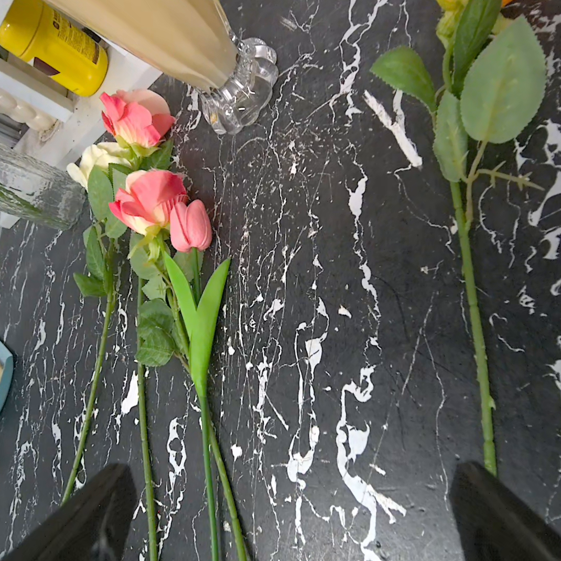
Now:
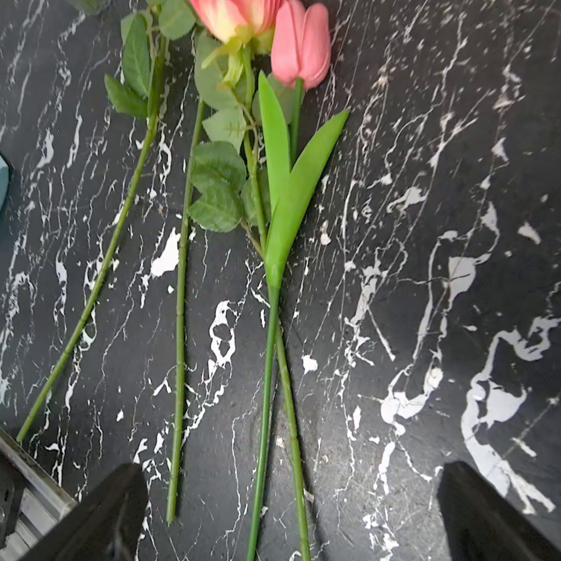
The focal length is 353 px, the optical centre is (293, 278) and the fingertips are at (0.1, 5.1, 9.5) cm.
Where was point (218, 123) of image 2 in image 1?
[152, 287]
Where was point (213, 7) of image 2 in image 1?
[132, 218]
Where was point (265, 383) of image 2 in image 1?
[208, 478]
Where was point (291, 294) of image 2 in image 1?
[217, 399]
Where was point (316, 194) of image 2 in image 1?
[220, 320]
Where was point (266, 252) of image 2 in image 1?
[191, 371]
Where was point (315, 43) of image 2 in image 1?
[196, 224]
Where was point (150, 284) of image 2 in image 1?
[121, 422]
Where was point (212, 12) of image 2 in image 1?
[132, 221]
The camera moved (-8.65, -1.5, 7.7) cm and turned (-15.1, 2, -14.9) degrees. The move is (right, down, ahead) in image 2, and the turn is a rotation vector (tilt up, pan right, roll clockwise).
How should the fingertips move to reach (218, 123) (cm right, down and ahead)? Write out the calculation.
Match in image 1: (152, 287)
Lens distortion: small
Without the rotation = (152, 287) rotated by (15.1, -2, 14.9) degrees = (146, 152)
Disparity in x = 146 - 218 = -72 px
Pixels from centre = 146 - 293 = -147 px
Depth = (focal length * move right - pixels from centre * move ahead) / disparity = (353 * (-8.65) - (-147) * 7.7) / (-72) = (-3053.45 - (-1131.9)) / (-72) = -1921.55 / (-72) = 26.7 cm
Right of the camera ~ -5.7 cm
Down from the camera ~ -11.0 cm
Offset = (right, down, depth) - fingertips = (-5.7, -11.0, 26.7) - (0.1, 5.1, 9.5) = (-5.8, -16.1, 17.2) cm
Would closing now pinch that exact spot? no
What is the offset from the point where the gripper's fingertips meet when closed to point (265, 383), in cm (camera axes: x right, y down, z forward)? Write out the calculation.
Match in image 1: (208, 478)
Lens distortion: small
Without the rotation = (208, 478) rotated by (15.1, -2, 14.9) degrees = (170, 345)
Disparity in x = 170 - 265 = -95 px
Pixels from centre = 170 - 293 = -123 px
Depth = (focal length * move right - pixels from centre * move ahead) / disparity = (353 * (-8.65) - (-123) * 7.7) / (-95) = (-3053.45 - (-947.1)) / (-95) = -2106.35 / (-95) = 22.2 cm
Right of the camera ~ -1.8 cm
Down from the camera ~ 6.1 cm
Offset = (right, down, depth) - fingertips = (-1.8, 6.1, 22.2) - (0.1, 5.1, 9.5) = (-1.9, 1.0, 12.7) cm
Would closing now pinch that exact spot? no
